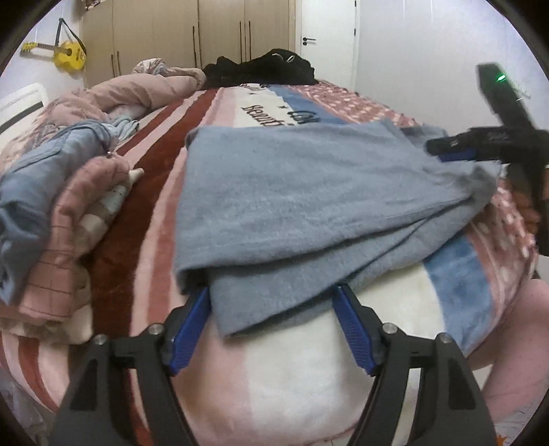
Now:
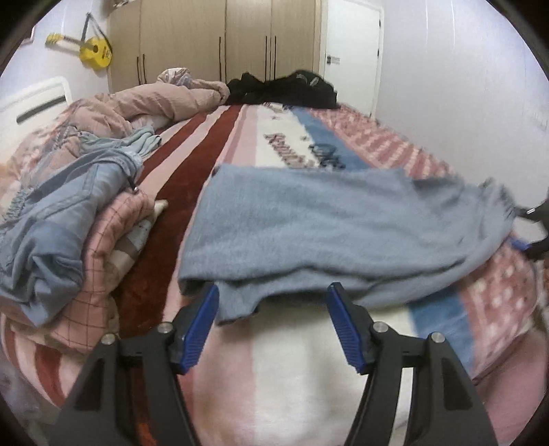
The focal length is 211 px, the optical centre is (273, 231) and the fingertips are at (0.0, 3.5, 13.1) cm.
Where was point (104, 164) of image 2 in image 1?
[78, 129]
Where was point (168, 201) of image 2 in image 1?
[145, 170]
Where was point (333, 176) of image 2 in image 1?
[324, 129]
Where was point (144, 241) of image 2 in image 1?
[118, 206]
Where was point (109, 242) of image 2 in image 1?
[78, 199]
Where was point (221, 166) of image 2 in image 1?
[202, 128]
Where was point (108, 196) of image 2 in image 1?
[80, 157]
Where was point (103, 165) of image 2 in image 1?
[76, 130]
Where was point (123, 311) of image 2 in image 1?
[95, 280]
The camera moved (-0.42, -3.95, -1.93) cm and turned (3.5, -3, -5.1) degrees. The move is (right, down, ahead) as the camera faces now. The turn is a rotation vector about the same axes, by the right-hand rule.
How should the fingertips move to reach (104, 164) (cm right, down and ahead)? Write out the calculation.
Same point in image 1: (78, 129)
Lens distortion: too large to triangulate
Estimated depth ~ 15.2 cm
Right of the camera ~ -16.8 cm
Down from the camera ~ -6.7 cm
Offset = (right, down, depth) - fingertips = (-16.8, -6.7, 15.2) - (0.0, 3.5, 13.1) = (-16.8, -10.2, 2.1) cm
Between the fingers? no
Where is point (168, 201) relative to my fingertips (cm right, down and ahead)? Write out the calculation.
Same point in image 1: (145, 170)
Lens distortion: too large to triangulate
Estimated depth ~ 27.0 cm
Right of the camera ~ -14.7 cm
Down from the camera ~ -4.2 cm
Offset = (right, down, depth) - fingertips = (-14.7, -4.2, 27.0) - (0.0, 3.5, 13.1) = (-14.7, -7.7, 13.9) cm
Between the fingers? no
